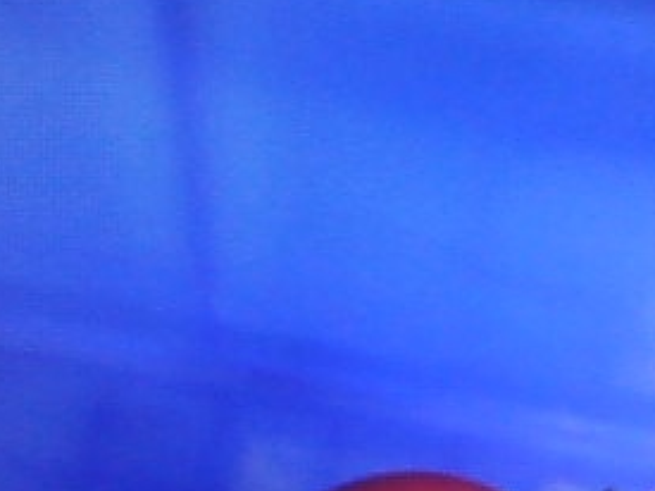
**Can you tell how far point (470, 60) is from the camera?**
Estimated at 12.9 centimeters.

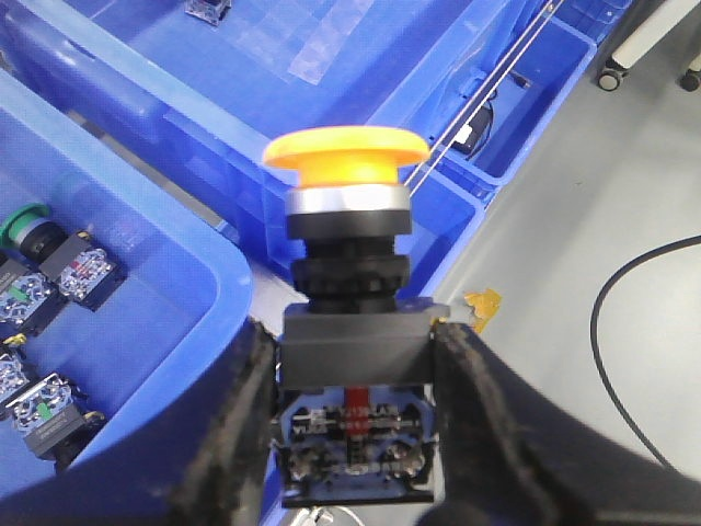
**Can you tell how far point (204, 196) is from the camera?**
Estimated at 36.9 centimeters.

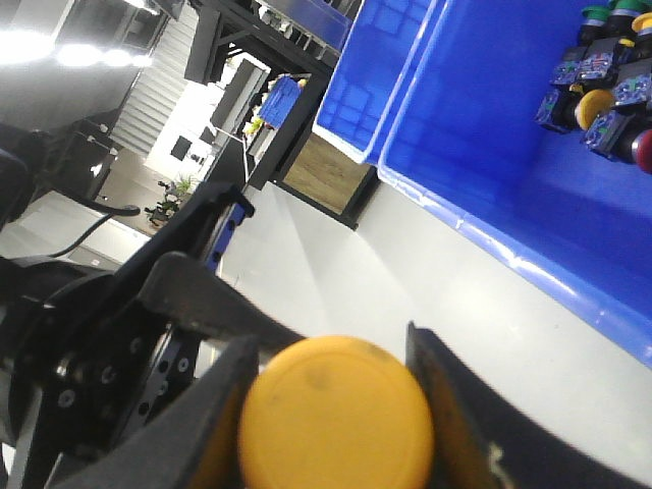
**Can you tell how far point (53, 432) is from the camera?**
Estimated at 15.8 centimeters.

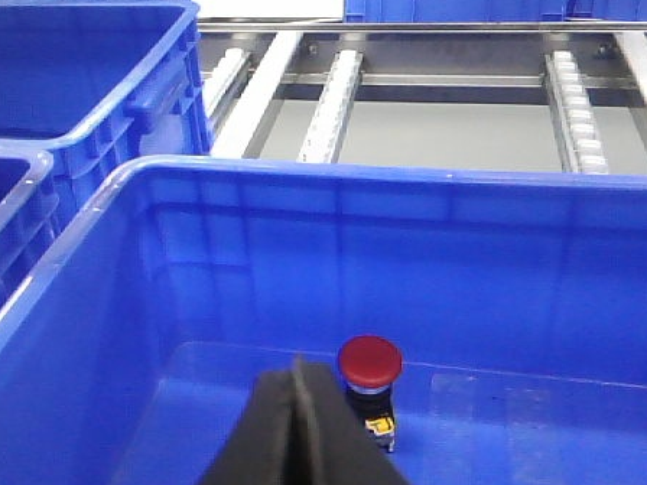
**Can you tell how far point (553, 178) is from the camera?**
Estimated at 41.7 centimeters.

